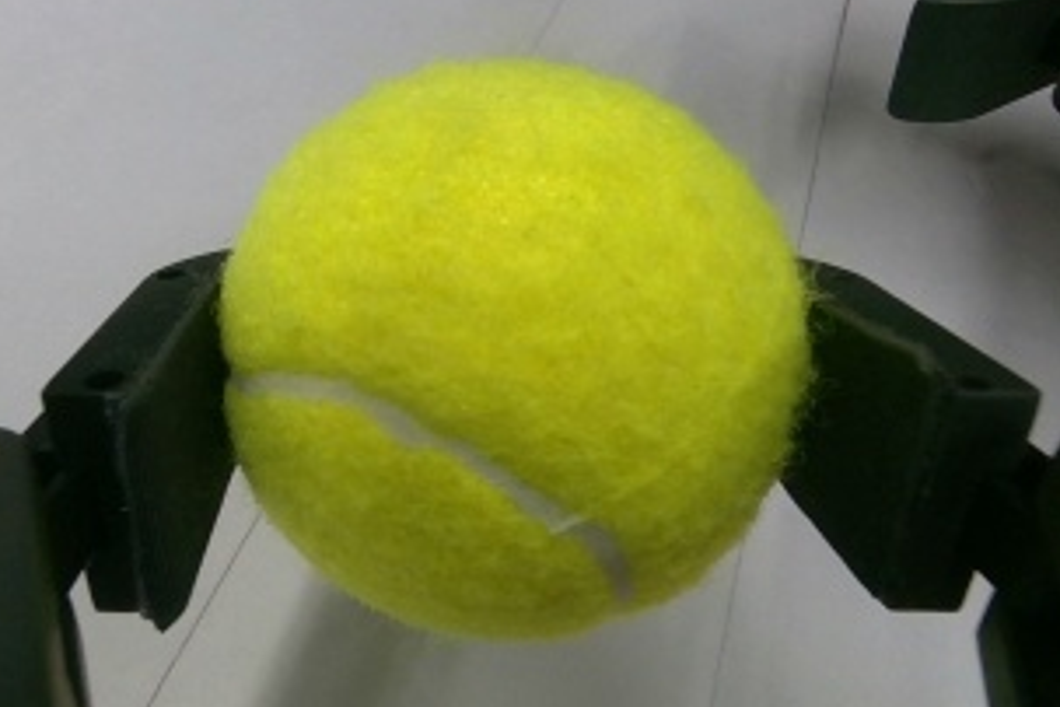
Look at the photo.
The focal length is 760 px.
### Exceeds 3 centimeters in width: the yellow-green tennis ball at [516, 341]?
Yes.

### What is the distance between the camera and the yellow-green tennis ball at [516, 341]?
6 centimeters.

